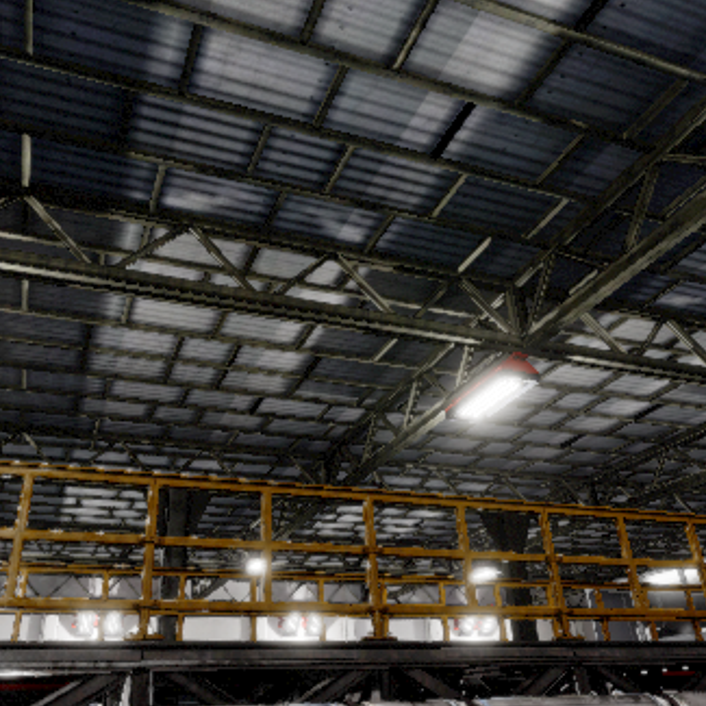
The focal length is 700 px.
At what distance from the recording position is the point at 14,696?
580 cm

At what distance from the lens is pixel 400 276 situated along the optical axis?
10.0 metres

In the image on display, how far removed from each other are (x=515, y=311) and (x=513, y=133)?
298cm

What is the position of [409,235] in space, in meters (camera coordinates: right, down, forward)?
(0.72, -1.56, 9.19)

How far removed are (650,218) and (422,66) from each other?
4.02 meters

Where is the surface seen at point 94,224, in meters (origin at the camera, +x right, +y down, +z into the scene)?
(-3.26, -1.62, 8.56)

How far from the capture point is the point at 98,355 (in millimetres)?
11545

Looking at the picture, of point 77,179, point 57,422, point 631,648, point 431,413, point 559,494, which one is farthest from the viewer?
point 559,494

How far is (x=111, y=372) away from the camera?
39.8 feet

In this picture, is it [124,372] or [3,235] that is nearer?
[3,235]

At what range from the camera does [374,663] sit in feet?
19.3

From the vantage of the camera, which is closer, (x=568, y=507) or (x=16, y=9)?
(x=16, y=9)

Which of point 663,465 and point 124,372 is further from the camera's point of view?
point 663,465

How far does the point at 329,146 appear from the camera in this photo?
25.1 ft

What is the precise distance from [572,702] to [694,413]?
1112 centimetres

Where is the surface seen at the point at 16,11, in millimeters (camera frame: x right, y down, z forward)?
(-2980, -3015, 5934)

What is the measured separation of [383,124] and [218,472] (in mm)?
11662

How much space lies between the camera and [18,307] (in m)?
10.1

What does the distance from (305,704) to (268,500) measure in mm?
1688

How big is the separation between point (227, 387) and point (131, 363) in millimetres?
1874

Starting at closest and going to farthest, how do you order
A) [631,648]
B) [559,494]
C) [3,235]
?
1. [631,648]
2. [3,235]
3. [559,494]

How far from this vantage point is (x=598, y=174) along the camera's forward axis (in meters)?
8.38

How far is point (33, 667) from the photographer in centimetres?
490
